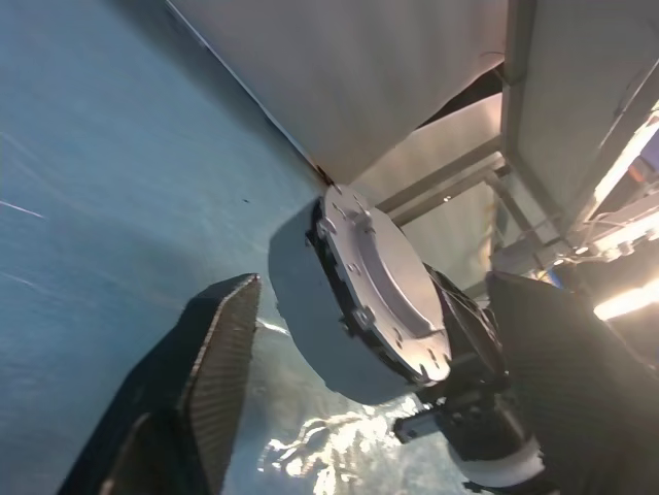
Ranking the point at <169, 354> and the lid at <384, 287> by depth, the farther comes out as the lid at <384, 287>.
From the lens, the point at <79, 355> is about 13 cm away.
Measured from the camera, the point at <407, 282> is 15 cm away.
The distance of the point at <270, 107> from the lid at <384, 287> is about 64 cm.
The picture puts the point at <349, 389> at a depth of 13 cm.
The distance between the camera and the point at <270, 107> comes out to 70 cm.
